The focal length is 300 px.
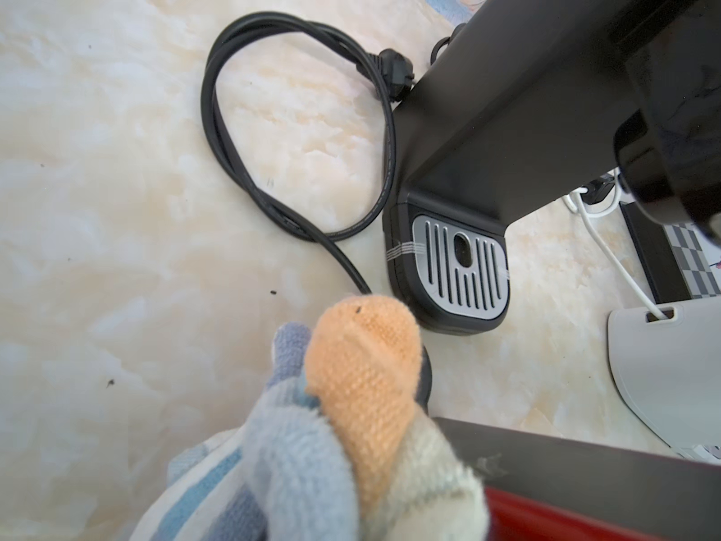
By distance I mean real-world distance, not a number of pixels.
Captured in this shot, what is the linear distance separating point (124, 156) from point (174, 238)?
0.051 meters

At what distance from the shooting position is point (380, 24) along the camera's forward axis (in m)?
0.318

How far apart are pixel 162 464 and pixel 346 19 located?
1.168 feet

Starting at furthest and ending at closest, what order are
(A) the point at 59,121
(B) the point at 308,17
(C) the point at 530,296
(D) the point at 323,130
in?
(C) the point at 530,296, (B) the point at 308,17, (D) the point at 323,130, (A) the point at 59,121

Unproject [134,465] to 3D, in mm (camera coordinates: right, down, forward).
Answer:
(-100, 80, 133)

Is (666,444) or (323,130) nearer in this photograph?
(323,130)

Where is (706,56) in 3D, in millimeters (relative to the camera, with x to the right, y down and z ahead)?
(123, -71, 108)

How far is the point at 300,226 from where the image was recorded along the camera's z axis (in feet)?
0.641

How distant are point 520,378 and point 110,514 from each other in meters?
0.284

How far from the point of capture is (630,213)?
19.69 inches

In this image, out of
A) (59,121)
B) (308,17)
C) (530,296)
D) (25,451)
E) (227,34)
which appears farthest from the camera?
(530,296)

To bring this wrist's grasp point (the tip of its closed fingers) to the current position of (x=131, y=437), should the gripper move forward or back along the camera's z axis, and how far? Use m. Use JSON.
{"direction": "forward", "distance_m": 0.038}

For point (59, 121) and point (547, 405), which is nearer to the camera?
point (59, 121)

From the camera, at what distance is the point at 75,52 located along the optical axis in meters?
0.163

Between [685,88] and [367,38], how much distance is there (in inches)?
10.54

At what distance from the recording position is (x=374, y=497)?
49 millimetres

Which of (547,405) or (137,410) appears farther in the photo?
(547,405)

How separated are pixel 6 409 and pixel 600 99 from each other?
300 mm

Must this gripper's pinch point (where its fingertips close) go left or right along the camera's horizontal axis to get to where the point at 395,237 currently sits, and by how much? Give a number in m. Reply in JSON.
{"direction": "right", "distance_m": 0.028}

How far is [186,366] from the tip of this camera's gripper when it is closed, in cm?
10.2

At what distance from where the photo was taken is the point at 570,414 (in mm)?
292

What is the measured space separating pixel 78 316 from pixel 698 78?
26.5cm

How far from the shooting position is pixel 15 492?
11.4 centimetres

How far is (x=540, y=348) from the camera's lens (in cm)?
29.8

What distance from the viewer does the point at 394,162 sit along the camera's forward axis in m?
0.234

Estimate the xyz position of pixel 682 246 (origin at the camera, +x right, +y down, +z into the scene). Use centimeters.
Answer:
(50.8, -3.6, 48.8)

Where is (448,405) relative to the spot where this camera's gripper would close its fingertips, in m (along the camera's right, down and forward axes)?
(0.066, 0.044, 0.127)
